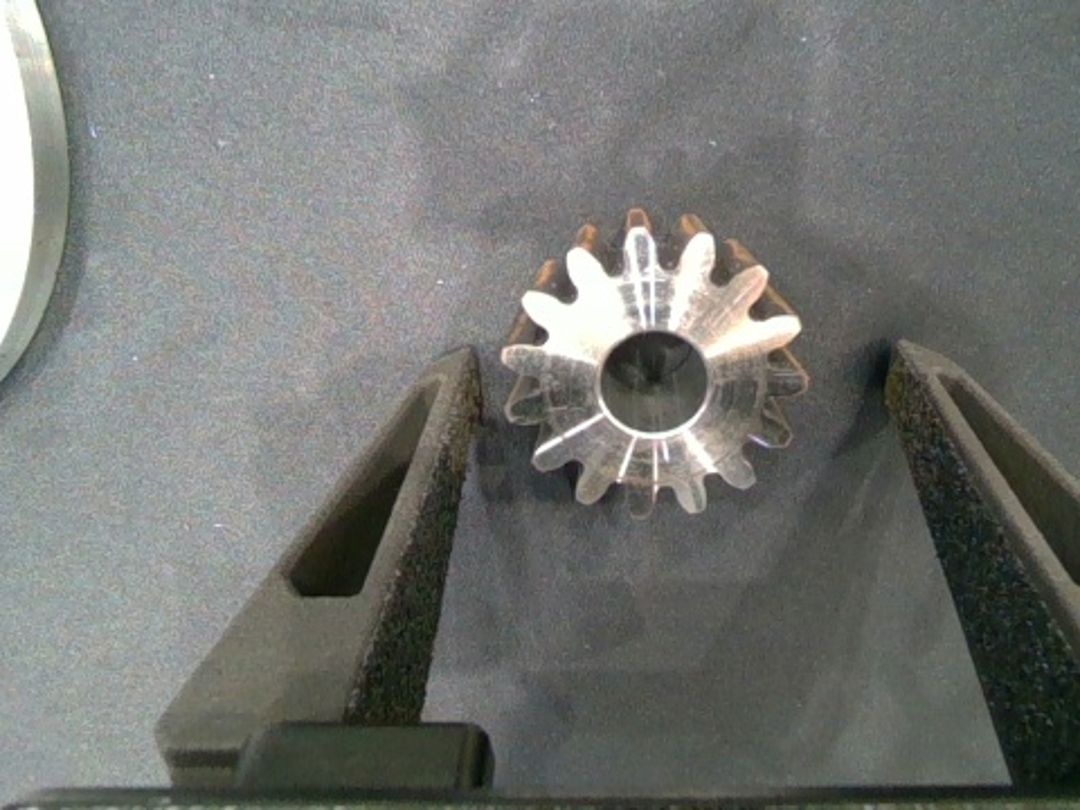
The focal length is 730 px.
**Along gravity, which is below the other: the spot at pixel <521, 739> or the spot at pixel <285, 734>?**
the spot at pixel <521, 739>

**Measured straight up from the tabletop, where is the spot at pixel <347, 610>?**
approximately 54 millimetres

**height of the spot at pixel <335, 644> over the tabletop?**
approximately 59 millimetres

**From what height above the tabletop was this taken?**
approximately 116 millimetres

